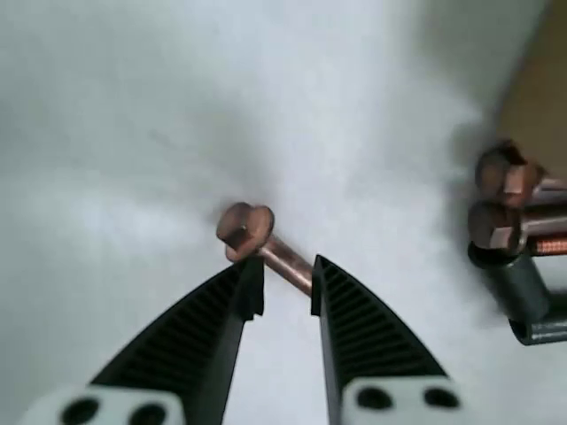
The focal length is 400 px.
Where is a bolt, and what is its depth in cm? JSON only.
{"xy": [244, 227], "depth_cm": 12.5}
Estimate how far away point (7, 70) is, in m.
0.108
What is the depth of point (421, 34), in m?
0.104
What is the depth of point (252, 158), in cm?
12.4
